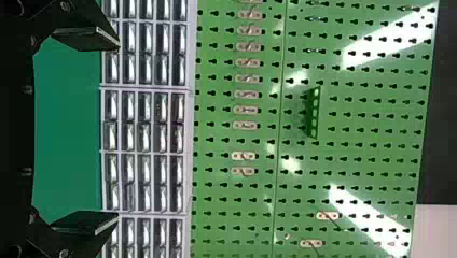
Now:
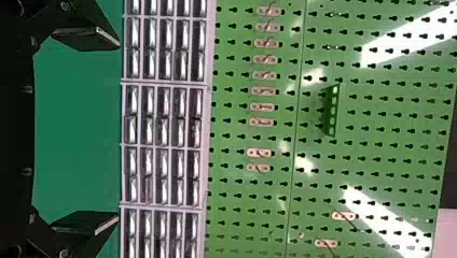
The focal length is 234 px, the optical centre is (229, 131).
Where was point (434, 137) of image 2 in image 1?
[410, 136]
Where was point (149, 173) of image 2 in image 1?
[131, 180]
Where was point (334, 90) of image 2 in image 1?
[315, 93]
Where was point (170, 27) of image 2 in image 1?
[150, 31]
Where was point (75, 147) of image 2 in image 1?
[50, 156]
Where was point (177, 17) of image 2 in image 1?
[157, 21]
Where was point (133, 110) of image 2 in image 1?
[112, 115]
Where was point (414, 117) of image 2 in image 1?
[391, 118]
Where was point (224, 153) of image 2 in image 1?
[208, 157]
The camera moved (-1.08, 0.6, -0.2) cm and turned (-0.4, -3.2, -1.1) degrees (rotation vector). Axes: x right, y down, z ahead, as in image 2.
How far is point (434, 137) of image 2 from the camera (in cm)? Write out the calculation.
In image 1: (410, 136)
Lens distortion: small
With the camera's turn undone = (410, 136) rotated by (0.4, 3.2, 1.1) degrees = (432, 138)
Shift in x = 432 - 434 = -2 px, too small to triangulate
Estimated depth ≈ 73.7 cm
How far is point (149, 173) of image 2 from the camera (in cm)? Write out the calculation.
In image 1: (131, 180)
Lens distortion: small
With the camera's turn undone = (131, 180) rotated by (0.4, 3.2, 1.1) degrees = (145, 176)
Shift in x = 145 - 149 = -4 px, too small to triangulate
Estimated depth ≈ 62.2 cm
